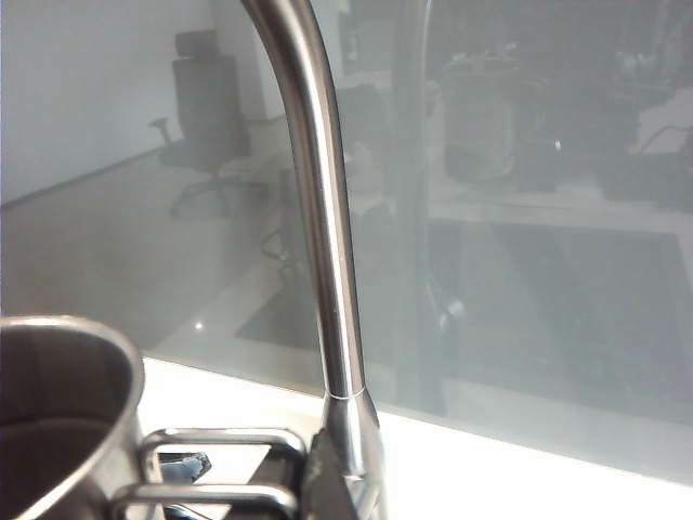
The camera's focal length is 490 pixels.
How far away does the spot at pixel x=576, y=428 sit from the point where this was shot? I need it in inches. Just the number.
13.0
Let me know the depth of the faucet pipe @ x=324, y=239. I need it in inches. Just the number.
9.6
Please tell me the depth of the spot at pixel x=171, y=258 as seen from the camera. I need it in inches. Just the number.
16.0
